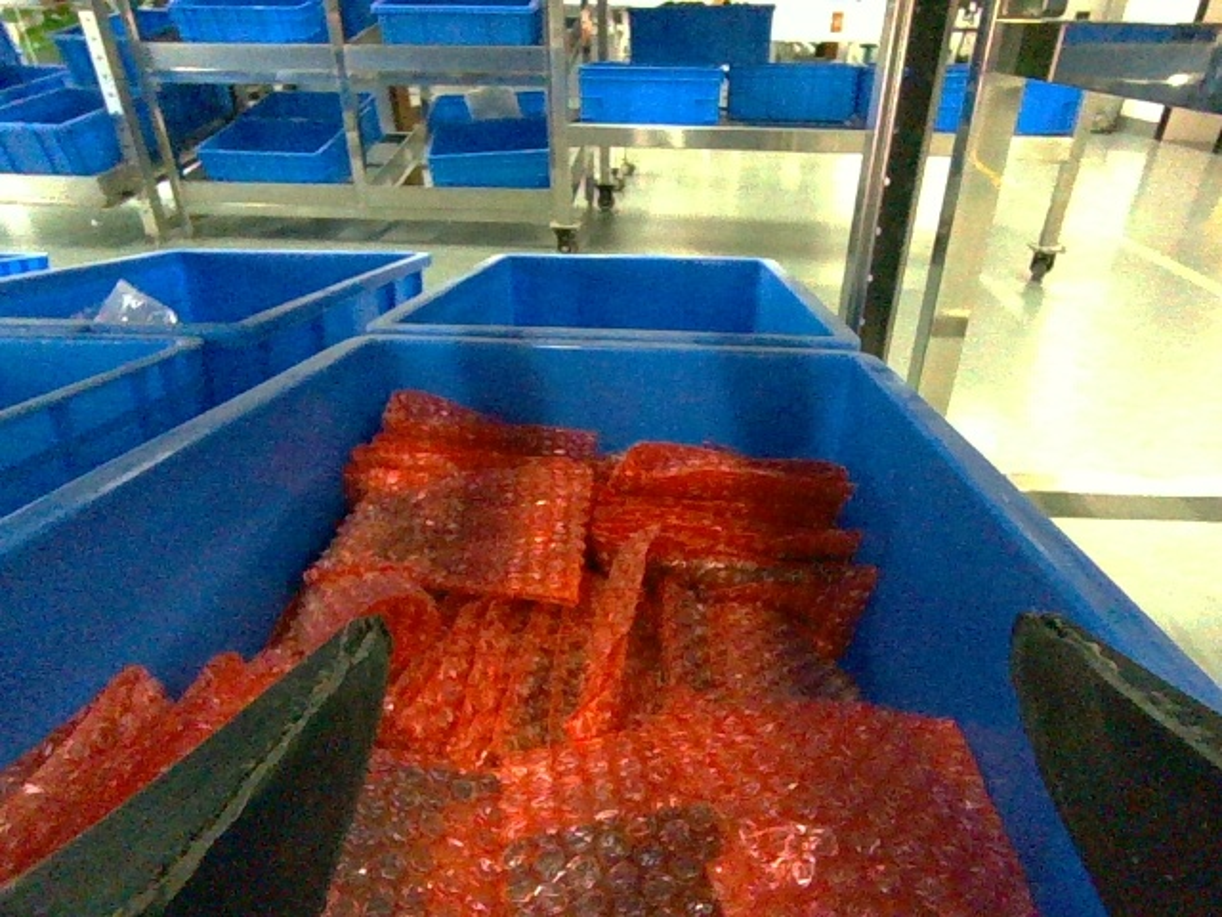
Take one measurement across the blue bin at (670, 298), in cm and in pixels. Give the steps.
Real size ≈ 34.4 cm
Opposite edges: (431, 291), (822, 304)
Size in pixels = √((822 - 431)² + (304 - 291)²) = 391 px
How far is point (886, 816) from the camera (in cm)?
21.8
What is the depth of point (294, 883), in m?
0.077
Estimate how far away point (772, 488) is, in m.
0.429
